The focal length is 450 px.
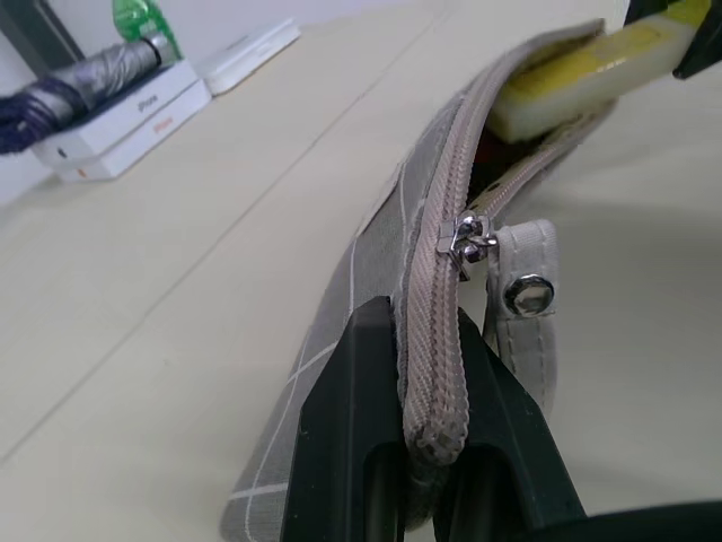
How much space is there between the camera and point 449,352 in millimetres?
65

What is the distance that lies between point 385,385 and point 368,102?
36.2 centimetres

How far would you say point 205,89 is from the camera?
56.9cm

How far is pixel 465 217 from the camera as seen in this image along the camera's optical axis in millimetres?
77

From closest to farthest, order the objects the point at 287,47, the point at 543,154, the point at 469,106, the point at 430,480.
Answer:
the point at 430,480
the point at 469,106
the point at 543,154
the point at 287,47

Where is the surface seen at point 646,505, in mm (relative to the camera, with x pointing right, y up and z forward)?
(75, -61, 117)

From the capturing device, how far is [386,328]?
0.253ft

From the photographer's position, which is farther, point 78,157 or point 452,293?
point 78,157

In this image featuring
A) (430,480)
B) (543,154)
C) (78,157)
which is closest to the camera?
(430,480)

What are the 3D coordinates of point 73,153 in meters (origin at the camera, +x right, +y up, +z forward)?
(-0.302, 0.124, 0.465)

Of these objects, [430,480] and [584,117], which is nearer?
[430,480]

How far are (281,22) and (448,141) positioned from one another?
0.67 m

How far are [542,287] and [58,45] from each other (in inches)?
39.67

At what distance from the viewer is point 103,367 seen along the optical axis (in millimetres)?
246

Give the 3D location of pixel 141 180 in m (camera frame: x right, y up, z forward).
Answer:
(-0.223, 0.093, 0.451)

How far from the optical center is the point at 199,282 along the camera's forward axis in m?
0.28

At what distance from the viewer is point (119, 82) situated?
20.01 inches

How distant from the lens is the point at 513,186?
0.362ft

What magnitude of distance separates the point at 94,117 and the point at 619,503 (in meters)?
0.54

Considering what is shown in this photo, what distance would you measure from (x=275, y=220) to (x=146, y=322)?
10.1 cm

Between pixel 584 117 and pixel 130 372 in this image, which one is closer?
pixel 584 117

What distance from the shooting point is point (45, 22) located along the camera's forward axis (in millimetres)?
772
